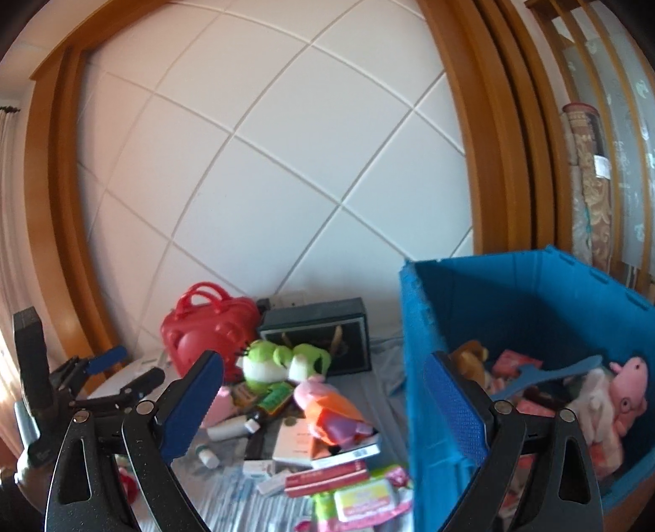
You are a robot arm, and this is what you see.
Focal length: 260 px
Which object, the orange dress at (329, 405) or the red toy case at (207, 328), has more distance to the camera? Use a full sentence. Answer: Measured from the camera, the farther of the orange dress at (329, 405) and the red toy case at (207, 328) is the red toy case.
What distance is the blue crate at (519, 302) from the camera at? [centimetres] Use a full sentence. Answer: The camera is separated from the blue crate at (519, 302) by 51.7 cm.
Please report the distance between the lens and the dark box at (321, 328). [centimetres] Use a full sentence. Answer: The distance between the lens and the dark box at (321, 328) is 61.9 cm.
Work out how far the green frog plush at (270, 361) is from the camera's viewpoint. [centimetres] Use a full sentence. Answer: Measured from the camera, the green frog plush at (270, 361) is 54.8 cm away.
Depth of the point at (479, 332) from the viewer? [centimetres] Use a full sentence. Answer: The point at (479, 332) lies at roughly 55.3 cm from the camera.
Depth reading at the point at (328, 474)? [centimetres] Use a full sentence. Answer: From where the picture was taken, the point at (328, 474) is about 32.6 cm away.
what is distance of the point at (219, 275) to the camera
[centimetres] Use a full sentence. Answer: Looking through the camera, the point at (219, 275) is about 83.3 cm away.
